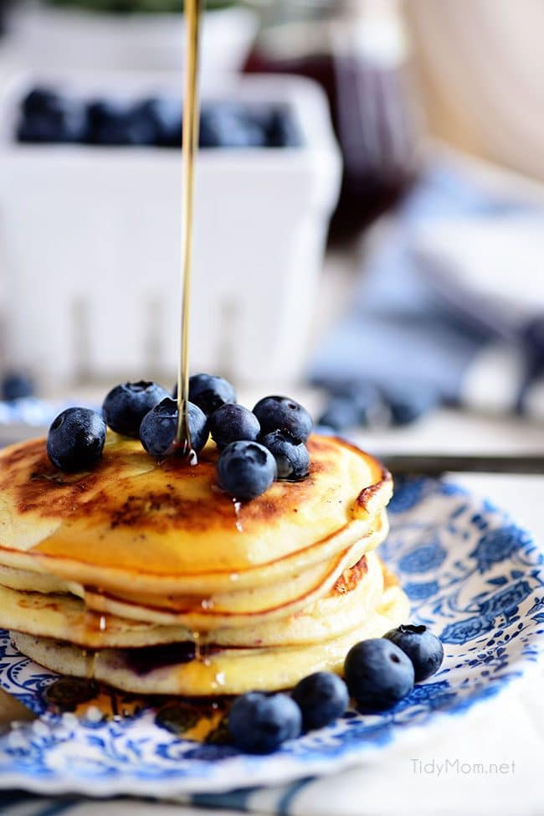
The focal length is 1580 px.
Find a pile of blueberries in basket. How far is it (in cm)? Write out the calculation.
Pixel: (149, 122)
Edge pixels: (18, 117), (297, 130)
Size in pixels = √((297 − 18)² + (130 − 117)²) = 279 px
Physical size ≈ 11.2 cm
Depth = focal length × physical size / size in pixels = 1580 × 11.2 / 279 = 63.4 cm
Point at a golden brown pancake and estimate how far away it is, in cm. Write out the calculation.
Pixel: (215, 662)
Edge pixels: (24, 652), (406, 615)
Size in pixels = √((406 − 24)² + (652 − 615)²) = 384 px
Physical size ≈ 8.8 cm
Depth = focal length × physical size / size in pixels = 1580 × 8.8 / 384 = 36.2 cm
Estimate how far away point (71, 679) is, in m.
0.363
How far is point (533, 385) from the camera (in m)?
0.621
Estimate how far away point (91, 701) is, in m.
0.355
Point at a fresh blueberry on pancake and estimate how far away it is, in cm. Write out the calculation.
Pixel: (264, 722)
Edge pixels: (228, 728), (300, 715)
Size in pixels = √((300 − 228)² + (728 − 715)²) = 73 px
Physical size ≈ 1.6 cm
Depth = focal length × physical size / size in pixels = 1580 × 1.6 / 73 = 34.6 cm
